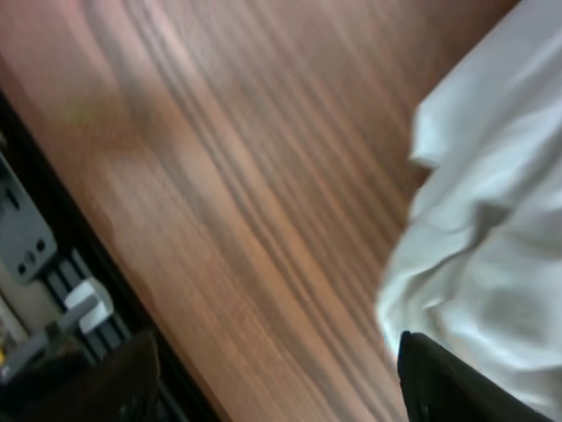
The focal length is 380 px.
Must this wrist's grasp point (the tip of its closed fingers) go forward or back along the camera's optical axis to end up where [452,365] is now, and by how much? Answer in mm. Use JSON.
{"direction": "back", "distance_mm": 23}

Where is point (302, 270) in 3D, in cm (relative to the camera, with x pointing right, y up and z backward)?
(1.1, -3.0, -19.6)

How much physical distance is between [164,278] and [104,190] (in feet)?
0.226

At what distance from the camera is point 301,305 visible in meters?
0.202

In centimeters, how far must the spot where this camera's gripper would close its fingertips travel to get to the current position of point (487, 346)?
9.2

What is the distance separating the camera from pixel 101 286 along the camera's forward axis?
0.798ft

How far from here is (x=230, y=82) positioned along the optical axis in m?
0.185

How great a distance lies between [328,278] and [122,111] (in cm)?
15.1

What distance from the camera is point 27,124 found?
264mm

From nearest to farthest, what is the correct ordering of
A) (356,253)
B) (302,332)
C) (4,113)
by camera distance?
1. (356,253)
2. (302,332)
3. (4,113)

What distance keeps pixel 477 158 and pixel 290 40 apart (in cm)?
9.2

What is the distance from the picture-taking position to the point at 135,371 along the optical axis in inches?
3.15

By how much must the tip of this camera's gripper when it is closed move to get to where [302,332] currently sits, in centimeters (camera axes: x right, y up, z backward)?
(1.1, -3.1, -11.2)

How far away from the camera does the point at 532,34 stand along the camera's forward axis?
0.414 feet

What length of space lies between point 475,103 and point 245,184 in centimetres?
11.1

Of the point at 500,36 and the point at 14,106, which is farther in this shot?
the point at 14,106

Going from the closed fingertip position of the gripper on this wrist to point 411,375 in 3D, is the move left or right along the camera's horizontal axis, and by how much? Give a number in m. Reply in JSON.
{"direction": "right", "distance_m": 0.029}

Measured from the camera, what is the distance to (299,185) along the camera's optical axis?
18.3 cm

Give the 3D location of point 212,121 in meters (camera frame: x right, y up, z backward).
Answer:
(-0.035, 0.046, -0.195)

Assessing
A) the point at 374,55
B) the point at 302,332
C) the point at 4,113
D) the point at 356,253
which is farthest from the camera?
the point at 4,113

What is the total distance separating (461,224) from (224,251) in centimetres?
12.5

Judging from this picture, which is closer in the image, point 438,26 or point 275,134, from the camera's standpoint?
point 438,26

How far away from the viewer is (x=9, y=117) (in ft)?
0.866

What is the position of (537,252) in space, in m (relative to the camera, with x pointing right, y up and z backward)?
(0.093, -0.015, -0.135)

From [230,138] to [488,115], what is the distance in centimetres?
11.7

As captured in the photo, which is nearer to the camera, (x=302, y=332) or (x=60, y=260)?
(x=302, y=332)

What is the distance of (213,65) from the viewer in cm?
18.7
